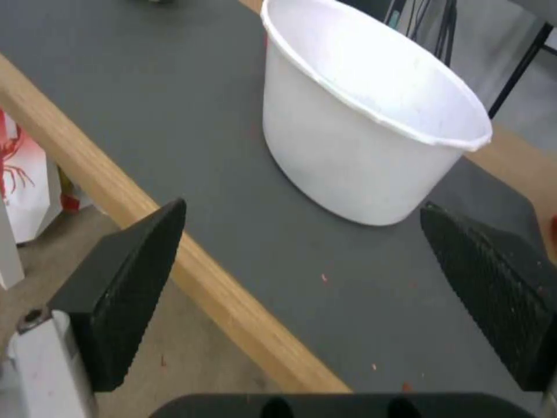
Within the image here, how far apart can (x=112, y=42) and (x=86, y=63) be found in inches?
2.02

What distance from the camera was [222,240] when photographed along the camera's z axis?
21.0cm

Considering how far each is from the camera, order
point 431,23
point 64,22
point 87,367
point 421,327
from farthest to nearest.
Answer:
1. point 431,23
2. point 64,22
3. point 421,327
4. point 87,367

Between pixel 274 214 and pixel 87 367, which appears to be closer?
pixel 87 367

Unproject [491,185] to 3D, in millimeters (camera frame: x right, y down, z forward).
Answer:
(314, -25, 414)

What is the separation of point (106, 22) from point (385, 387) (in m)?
0.415

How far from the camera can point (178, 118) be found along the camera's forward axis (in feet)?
0.908

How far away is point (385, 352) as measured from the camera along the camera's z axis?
19.6 cm

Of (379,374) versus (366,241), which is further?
(366,241)

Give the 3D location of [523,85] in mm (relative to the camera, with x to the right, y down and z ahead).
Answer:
(2039, -763, 2334)

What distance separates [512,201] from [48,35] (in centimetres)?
60.7

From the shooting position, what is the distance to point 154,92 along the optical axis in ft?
0.954

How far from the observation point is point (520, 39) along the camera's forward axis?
239.0 cm

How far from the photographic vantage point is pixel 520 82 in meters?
2.327

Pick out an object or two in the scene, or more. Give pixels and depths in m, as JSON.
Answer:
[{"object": "large white bowl", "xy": [372, 128], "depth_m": 0.197}]

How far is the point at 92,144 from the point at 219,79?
6.45 inches

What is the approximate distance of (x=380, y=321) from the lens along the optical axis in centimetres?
21.1

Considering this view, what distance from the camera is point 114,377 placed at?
0.074 m
